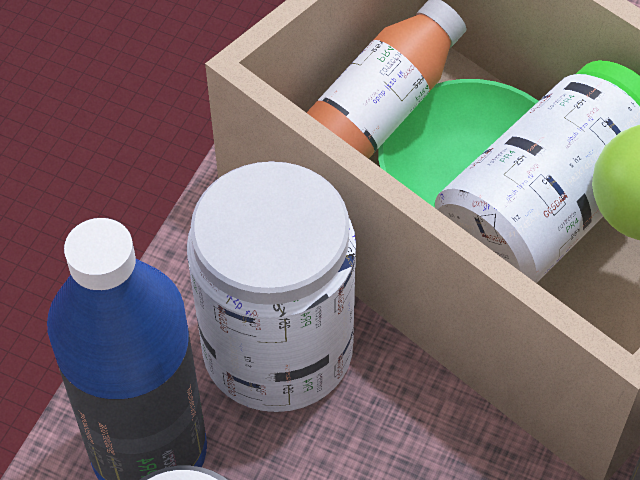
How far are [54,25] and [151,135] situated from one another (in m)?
0.251

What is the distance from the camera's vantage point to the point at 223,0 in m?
2.073

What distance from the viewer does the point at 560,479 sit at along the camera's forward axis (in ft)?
2.598

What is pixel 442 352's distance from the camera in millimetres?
821

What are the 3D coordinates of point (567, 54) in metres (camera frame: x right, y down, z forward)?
(0.152, -0.114, 0.876)

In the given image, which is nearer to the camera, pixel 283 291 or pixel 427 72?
pixel 283 291

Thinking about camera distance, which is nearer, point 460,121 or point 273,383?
point 273,383

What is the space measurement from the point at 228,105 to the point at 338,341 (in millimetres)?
151

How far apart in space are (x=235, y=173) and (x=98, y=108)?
125.5 cm

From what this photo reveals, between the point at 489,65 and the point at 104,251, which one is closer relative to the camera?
the point at 104,251

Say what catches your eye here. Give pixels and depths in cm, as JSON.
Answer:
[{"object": "bottle", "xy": [389, 78], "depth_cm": 84.9}]

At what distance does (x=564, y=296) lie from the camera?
2.800ft

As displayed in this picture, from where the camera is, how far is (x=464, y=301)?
0.761 m

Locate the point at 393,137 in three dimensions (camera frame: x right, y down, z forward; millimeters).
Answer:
(46, -64, 892)

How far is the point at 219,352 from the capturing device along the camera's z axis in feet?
2.542

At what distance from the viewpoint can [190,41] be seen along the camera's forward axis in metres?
2.031

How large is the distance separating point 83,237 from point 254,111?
0.624ft

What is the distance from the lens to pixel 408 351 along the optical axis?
2.746 ft
